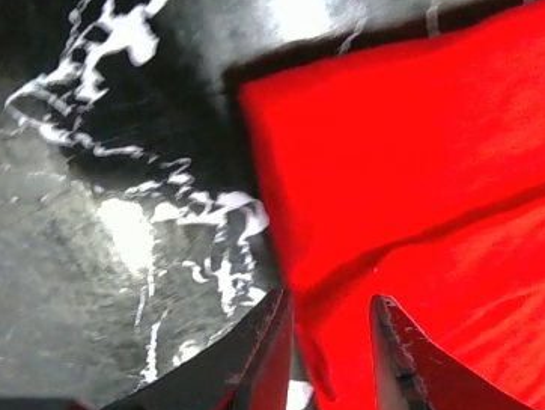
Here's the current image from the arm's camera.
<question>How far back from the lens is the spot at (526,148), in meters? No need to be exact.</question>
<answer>around 0.17 meters</answer>
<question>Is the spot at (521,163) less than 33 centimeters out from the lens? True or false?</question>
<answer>true</answer>
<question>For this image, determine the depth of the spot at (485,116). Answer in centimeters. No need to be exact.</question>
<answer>around 16 centimeters</answer>
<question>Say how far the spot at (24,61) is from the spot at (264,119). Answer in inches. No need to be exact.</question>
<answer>around 2 inches</answer>
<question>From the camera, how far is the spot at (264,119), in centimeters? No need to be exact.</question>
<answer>around 15 centimeters</answer>
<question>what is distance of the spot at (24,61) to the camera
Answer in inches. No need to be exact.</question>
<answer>around 5 inches</answer>
